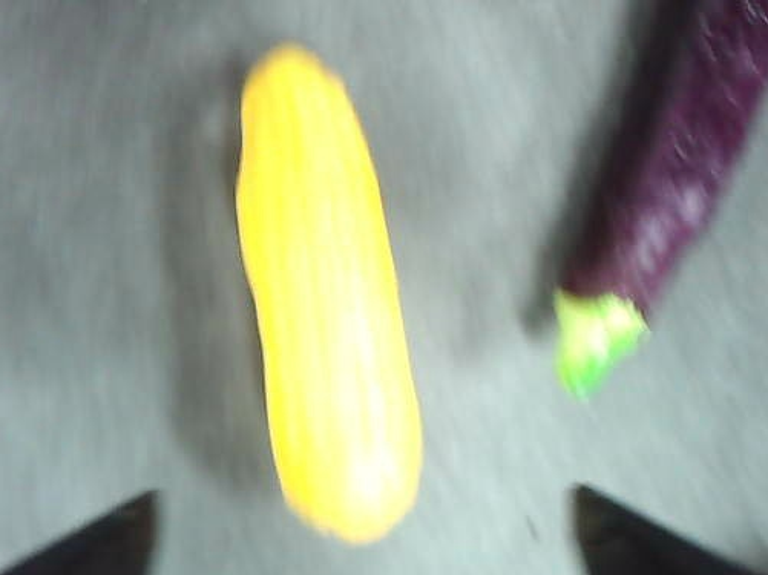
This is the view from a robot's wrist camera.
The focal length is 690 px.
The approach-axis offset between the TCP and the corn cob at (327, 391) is 5.6 cm.
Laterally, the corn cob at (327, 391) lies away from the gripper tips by 1.1 cm left.
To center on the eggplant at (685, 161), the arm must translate right.
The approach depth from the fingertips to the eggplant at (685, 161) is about 10.5 cm.
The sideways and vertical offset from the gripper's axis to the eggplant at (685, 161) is 9.6 cm right and 5.6 cm up.
